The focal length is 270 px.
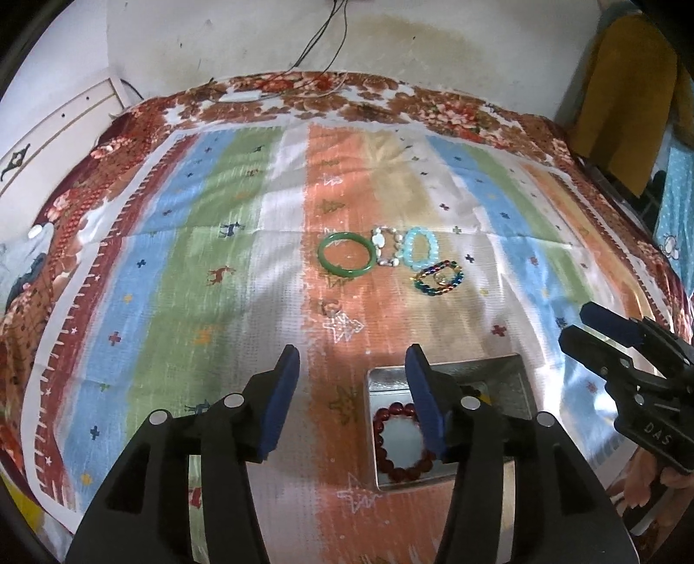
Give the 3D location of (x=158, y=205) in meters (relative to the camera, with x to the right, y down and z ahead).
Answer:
(-0.331, -0.139, 0.355)

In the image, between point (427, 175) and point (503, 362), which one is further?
point (427, 175)

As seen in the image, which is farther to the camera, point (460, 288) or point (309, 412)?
point (460, 288)

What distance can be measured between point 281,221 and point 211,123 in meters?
0.504

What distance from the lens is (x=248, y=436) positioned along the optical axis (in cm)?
6.3

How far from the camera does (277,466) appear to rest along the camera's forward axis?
0.579 feet

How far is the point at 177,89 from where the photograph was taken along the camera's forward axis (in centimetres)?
64.9

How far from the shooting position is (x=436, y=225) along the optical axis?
388 mm

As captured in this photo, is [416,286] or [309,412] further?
[416,286]

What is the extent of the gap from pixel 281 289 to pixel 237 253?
0.083 meters

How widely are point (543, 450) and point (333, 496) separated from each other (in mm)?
186

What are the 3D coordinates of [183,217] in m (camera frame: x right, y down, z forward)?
(-0.258, -0.105, 0.340)

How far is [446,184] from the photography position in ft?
1.544

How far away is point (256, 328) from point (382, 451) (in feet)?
0.550

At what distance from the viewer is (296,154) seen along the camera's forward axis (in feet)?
1.561

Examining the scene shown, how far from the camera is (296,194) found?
0.397 meters

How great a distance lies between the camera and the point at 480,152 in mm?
634
